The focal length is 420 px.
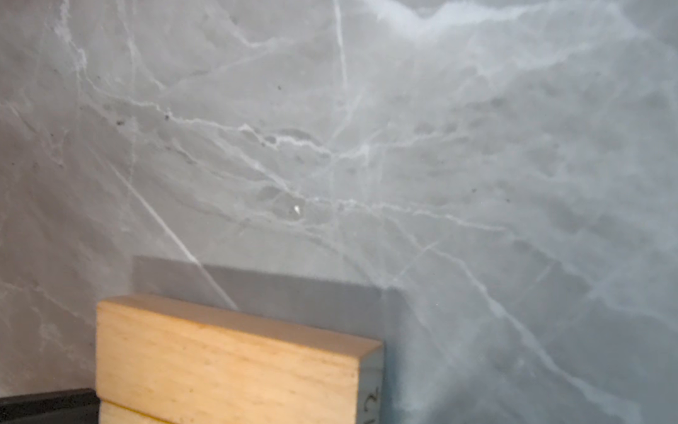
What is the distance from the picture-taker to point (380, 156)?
0.314 feet

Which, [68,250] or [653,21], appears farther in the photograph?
[68,250]

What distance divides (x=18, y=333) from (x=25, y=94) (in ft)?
0.247

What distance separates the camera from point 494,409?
81 mm

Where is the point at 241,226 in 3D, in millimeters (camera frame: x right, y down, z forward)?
(-24, 4, 113)

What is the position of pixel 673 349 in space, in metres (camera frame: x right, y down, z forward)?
(0.060, 0.023, 0.067)

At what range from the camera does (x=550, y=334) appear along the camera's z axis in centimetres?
7.7

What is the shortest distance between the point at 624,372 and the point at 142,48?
0.461 feet

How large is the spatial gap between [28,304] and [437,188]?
0.145 meters

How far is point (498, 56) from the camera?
8.4cm

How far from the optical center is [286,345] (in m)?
0.089

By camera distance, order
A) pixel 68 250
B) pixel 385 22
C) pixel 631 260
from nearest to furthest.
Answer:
1. pixel 631 260
2. pixel 385 22
3. pixel 68 250

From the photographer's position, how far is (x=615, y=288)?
0.236 ft

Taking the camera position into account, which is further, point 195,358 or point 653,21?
point 195,358

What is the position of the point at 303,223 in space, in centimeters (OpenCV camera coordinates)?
(-0.8, 0.3, 10.5)

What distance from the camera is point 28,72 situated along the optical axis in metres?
0.155

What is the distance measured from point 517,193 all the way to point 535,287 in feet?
0.058

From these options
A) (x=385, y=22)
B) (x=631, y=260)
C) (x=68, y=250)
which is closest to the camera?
(x=631, y=260)

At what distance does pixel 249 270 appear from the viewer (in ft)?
0.366

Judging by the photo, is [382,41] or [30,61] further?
[30,61]

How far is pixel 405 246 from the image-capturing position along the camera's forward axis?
92mm

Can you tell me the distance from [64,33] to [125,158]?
0.142ft
